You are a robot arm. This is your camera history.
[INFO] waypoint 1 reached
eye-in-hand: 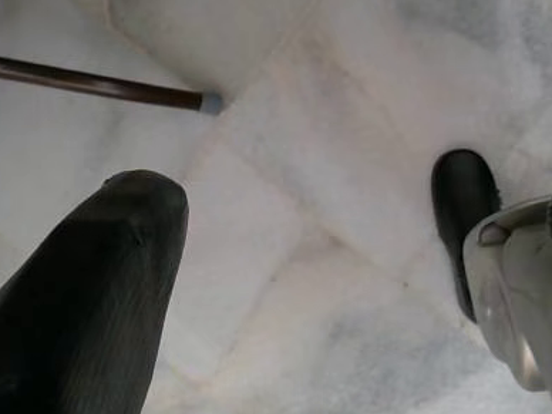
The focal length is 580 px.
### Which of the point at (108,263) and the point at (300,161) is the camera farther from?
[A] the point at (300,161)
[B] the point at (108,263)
A

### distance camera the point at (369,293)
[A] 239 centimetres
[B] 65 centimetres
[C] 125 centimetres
B

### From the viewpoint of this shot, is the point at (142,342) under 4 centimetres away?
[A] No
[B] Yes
A

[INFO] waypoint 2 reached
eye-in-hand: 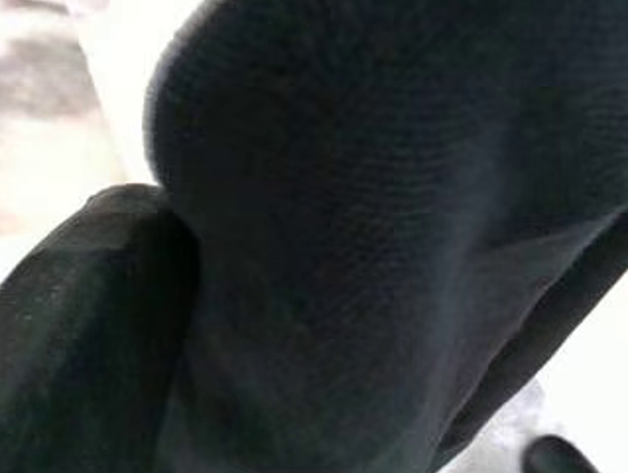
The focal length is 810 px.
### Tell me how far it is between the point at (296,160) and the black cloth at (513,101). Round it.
2 centimetres

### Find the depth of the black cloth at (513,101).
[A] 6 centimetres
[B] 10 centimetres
A

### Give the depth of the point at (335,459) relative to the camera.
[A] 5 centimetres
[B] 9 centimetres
B

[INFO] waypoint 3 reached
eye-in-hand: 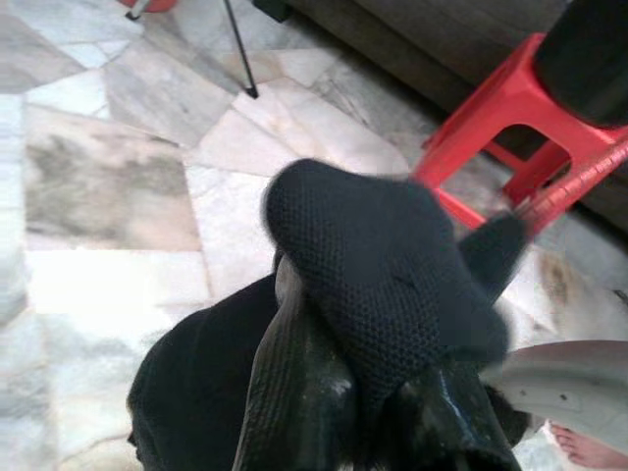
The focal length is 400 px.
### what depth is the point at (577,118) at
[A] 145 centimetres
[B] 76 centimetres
B

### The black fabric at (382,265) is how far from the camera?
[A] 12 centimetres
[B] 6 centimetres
B

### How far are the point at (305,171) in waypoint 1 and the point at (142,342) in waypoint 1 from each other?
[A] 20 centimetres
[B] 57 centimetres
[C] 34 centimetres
B

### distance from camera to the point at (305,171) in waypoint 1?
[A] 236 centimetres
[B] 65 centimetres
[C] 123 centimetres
B

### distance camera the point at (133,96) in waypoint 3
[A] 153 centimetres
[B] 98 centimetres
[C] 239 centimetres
B

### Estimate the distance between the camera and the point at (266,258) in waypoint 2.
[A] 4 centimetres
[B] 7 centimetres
B

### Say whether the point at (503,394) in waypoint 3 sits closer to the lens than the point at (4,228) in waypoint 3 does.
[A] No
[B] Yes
B

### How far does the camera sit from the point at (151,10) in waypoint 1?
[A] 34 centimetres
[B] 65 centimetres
B

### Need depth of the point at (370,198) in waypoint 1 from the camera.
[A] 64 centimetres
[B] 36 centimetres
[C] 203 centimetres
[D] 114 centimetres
A

